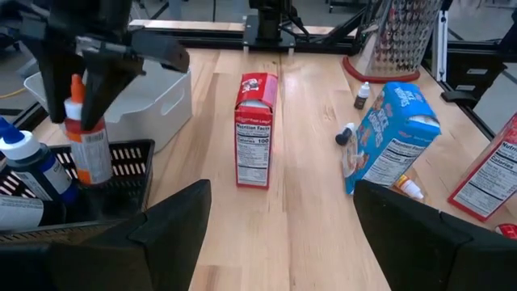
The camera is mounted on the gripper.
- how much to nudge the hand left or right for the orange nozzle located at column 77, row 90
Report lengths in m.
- Left 0.183 m
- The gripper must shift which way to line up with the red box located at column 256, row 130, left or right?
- Left
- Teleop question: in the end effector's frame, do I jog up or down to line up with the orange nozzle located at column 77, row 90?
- Up
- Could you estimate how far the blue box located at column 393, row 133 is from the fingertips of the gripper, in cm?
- About 18.1 cm
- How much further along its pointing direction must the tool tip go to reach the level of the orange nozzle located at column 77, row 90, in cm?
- About 15.0 cm
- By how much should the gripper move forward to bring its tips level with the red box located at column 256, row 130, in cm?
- About 15.7 cm
